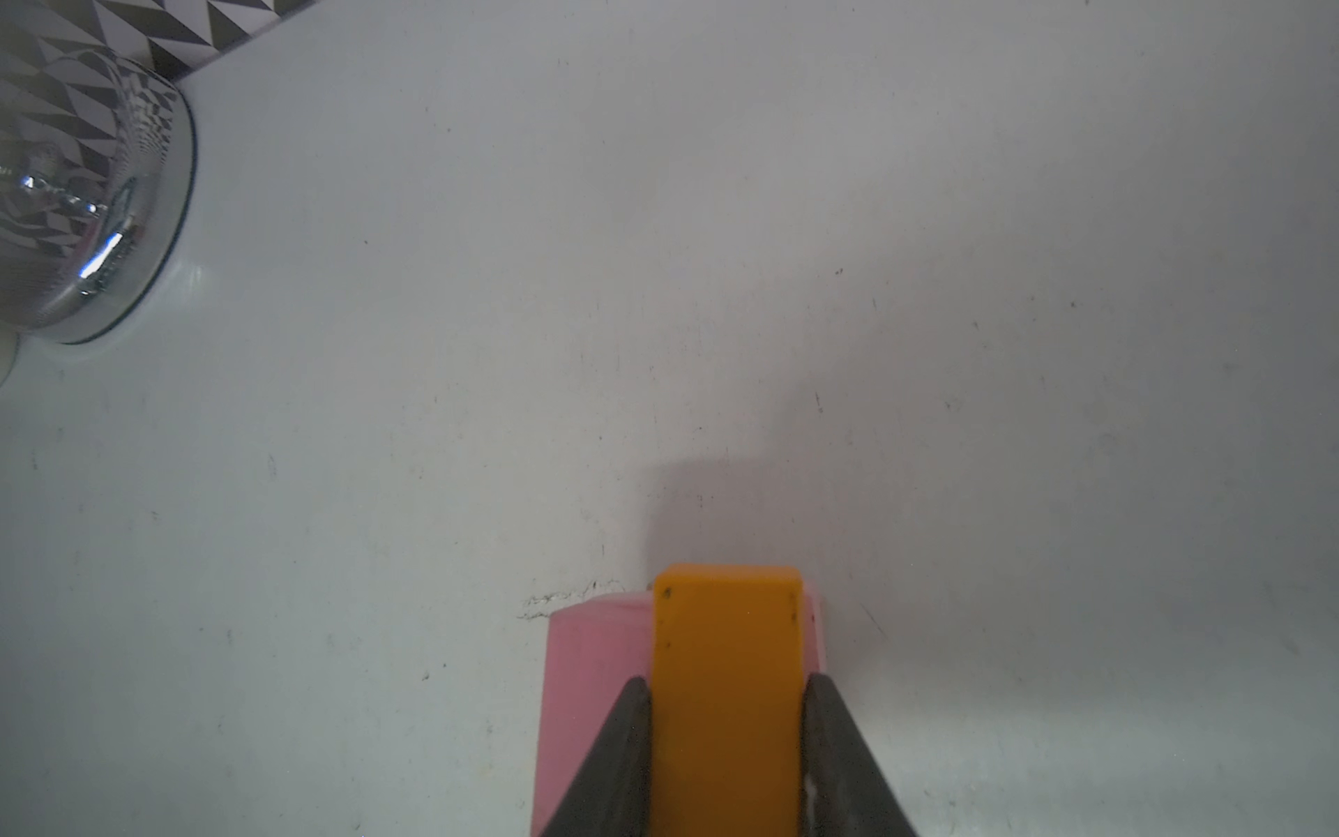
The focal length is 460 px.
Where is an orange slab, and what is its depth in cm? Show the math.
Position in the image: (727, 660)
Opposite edges: (652, 700), (801, 703)
Size in pixels = √((801 − 652)² + (703 − 700)²) = 149 px
Real size ≈ 2.6 cm
Distance = focal length × real size ÷ size in pixels = 460 × 2.6 ÷ 149 = 8.0 cm
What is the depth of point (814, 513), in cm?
13.4
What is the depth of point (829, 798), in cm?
6.8
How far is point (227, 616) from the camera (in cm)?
19.1
